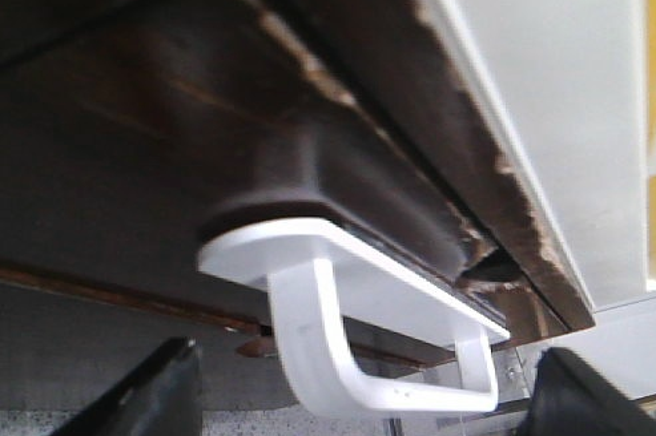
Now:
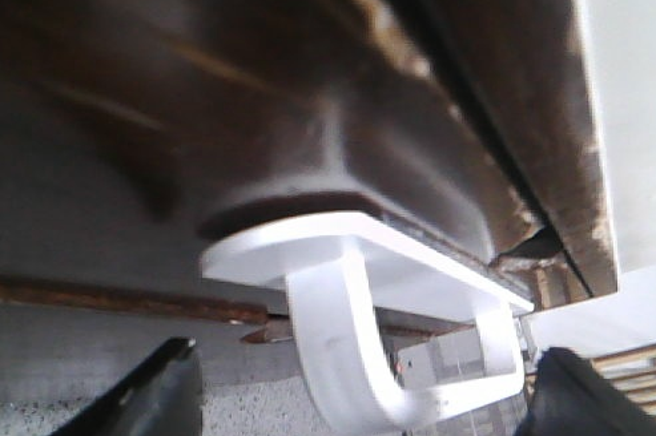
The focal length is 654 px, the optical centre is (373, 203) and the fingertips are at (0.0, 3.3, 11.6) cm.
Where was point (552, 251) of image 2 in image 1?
[514, 275]
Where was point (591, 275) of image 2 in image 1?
[558, 303]
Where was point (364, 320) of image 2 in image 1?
[331, 313]
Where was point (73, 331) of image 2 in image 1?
[88, 328]
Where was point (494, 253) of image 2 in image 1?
[456, 272]
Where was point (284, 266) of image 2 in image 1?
[265, 266]
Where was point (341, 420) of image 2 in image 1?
[313, 399]
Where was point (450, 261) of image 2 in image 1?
[413, 274]
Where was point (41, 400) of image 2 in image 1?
[55, 409]
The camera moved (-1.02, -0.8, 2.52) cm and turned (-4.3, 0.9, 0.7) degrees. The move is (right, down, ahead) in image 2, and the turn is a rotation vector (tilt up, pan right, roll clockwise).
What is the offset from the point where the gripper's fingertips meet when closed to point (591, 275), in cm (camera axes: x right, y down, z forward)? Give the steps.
Same point in image 1: (558, 303)
Lens distortion: small
Corrected for the turn = (558, 303) rotated by (4.3, -0.9, -0.7) degrees = (546, 251)
Parallax in x = 546 - 591 = -45 px
Pixels from centre = 546 - 373 = 173 px
Depth = (focal length * move right - pixels from centre * move ahead) / parallax = (654 * (-1.02) - 173 * 2.52) / (-45) = (-667.08 - 435.96) / (-45) = -1103.04 / (-45) = 24.5 cm
Right of the camera = (x - centre x) * depth / focal length = (591 - 373) * 24.5 / 654 = 8.2 cm
Down from the camera = (y - centre y) * depth / focal length = (275 - 203) * 24.5 / 654 = 2.7 cm
Offset = (right, down, depth) - fingertips = (8.2, 2.7, 24.5) - (0.0, 3.3, 11.6) = (8.2, -0.6, 12.9) cm
If I closed now, would that point be between the fingertips? no
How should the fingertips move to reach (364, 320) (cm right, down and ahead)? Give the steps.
Same point in image 1: (331, 313)
Lens distortion: small
Corrected for the turn = (331, 313) rotated by (4.3, -0.9, -0.7) degrees = (322, 264)
Parallax in y = 264 - 320 = -56 px
Pixels from centre = 264 - 203 = 61 px
Depth = (focal length * move down - pixels from centre * move ahead) / parallax = (654 * (-0.8) - 61 * 2.52) / (-56) = (-523.2 - 153.72) / (-56) = -676.92 / (-56) = 12.1 cm
Right of the camera = (x - centre x) * depth / focal length = (364 - 373) * 12.1 / 654 = -0.2 cm
Down from the camera = (y - centre y) * depth / focal length = (320 - 203) * 12.1 / 654 = 2.2 cm
Offset = (right, down, depth) - fingertips = (-0.2, 2.2, 12.1) - (0.0, 3.3, 11.6) = (-0.2, -1.1, 0.5) cm
If I closed now, would that point be between the fingertips? maybe
